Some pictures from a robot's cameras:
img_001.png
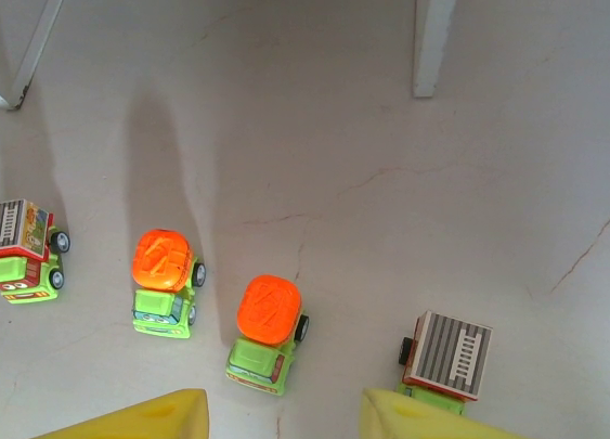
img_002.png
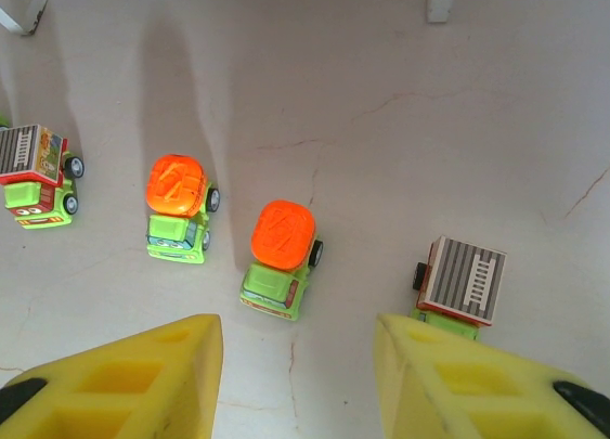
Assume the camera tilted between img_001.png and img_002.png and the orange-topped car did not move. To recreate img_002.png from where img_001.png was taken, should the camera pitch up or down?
Down.
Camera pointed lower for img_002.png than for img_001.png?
Yes.
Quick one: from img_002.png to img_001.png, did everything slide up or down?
Down.
